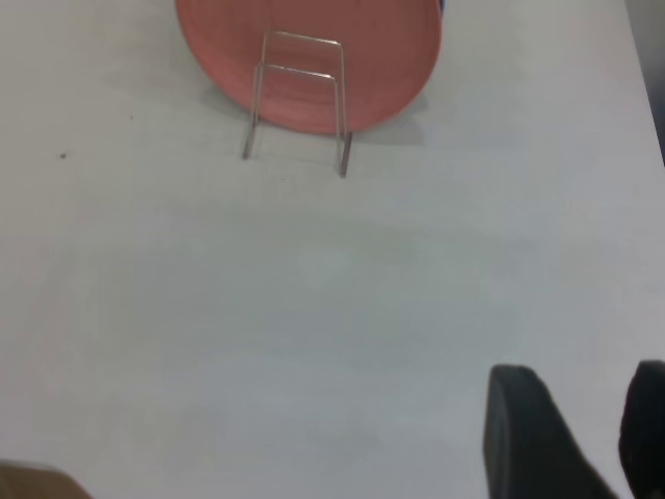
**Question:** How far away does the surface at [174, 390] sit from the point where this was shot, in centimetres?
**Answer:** 43.3 centimeters.

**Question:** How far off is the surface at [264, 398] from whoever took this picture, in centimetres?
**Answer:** 43.4 centimeters.

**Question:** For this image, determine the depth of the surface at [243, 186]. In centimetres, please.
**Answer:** 52.5 centimeters.

